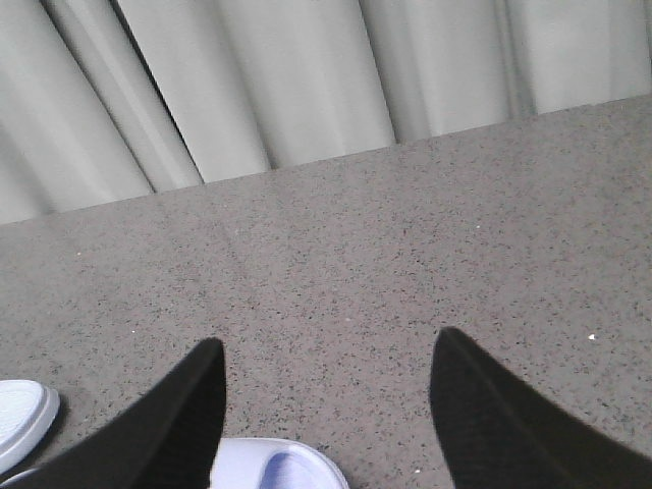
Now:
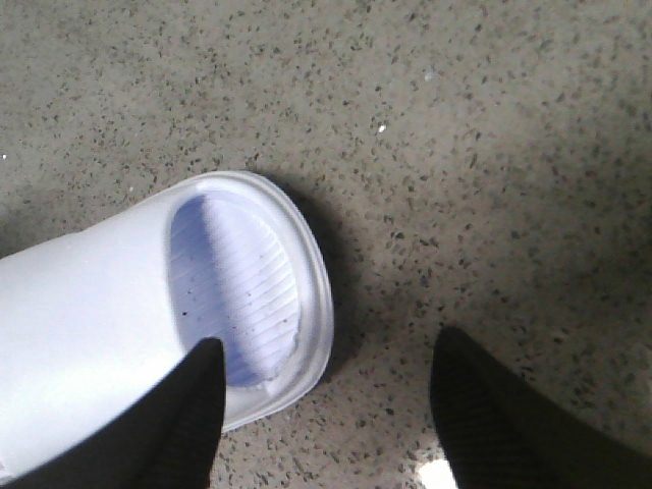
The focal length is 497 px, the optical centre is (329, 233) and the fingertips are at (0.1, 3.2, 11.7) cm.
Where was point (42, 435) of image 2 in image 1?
out of view
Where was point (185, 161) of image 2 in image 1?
[275, 425]
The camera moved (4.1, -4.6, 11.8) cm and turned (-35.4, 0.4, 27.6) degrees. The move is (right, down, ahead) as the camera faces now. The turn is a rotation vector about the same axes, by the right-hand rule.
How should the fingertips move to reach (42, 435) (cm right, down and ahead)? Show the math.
Same point in image 1: out of view, so can't triangulate
Depth ≈ 16.5 cm
Right of the camera ≈ -9.4 cm
Down from the camera ≈ 6.6 cm
Offset = (right, down, depth) − fingertips = (-9.4, 6.6, 16.5) − (0.1, 3.2, 11.7) = (-9.5, 3.4, 4.8) cm
Between the fingers? no
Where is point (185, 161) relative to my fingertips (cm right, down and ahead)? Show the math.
Same point in image 1: (275, 425)
Lens distortion: small
Without the rotation = (275, 425) rotated by (35.4, -0.4, -27.6) degrees = (292, 122)
Parallax in x = 292 − 185 = 107 px
Pixels from centre = 292 − 329 = -37 px
Depth = (focal length × move right − pixels from centre × move ahead) / parallax = (497 × 4.1 − (-37) × 11.8) / 107 = (2037.7 − (-436.6)) / 107 = 2474.3 / 107 = 23.1 cm
Right of the camera = (x − centre x) × depth / focal length = (185 − 329) × 23.1 / 497 = -6.7 cm
Down from the camera = (y − centre y) × depth / focal length = (161 − 233) × 23.1 / 497 = -3.3 cm
Offset = (right, down, depth) − fingertips = (-6.7, -3.3, 23.1) − (0.1, 3.2, 11.7) = (-6.8, -6.5, 11.4) cm
Between the fingers? no
